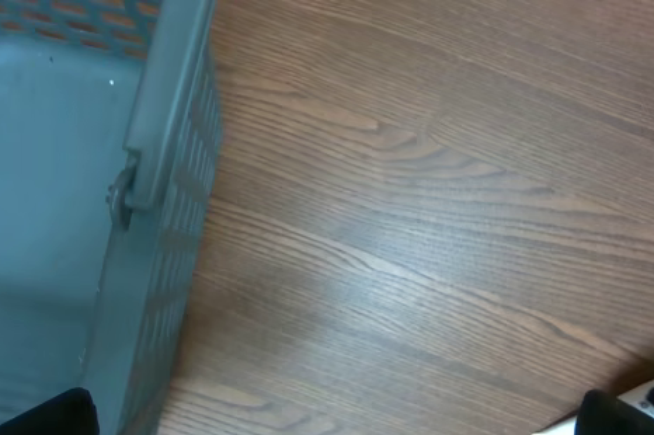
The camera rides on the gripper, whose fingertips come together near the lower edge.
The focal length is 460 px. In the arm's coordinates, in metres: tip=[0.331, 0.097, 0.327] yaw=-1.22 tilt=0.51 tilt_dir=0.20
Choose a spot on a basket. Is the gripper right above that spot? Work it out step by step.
Basket: pixel (51, 121)
Where the gripper would land: (297, 305)
Gap right in the picture ≈ -0.224 m
Gap up in the picture ≈ 0.163 m
Picture right, in the arm's axes = (cos(yaw), sin(yaw)) = (cos(-1.22), sin(-1.22)) = (0.344, -0.939)
Picture up, in the arm's axes = (-sin(yaw), cos(yaw)) = (0.939, 0.344)
Move = gap right × picture right + gap up × picture up = -0.224 × (0.344, -0.939) + 0.163 × (0.939, 0.344) = (0.076, 0.266) m
Goal = tip + move = (0.331, 0.097) + (0.076, 0.266) = (0.407, 0.363) m
Length of the move = √(0.076² + 0.266²) = 0.277 m
Lined up (within 0.02 m)? 0.277 ≥ 0.02, so no
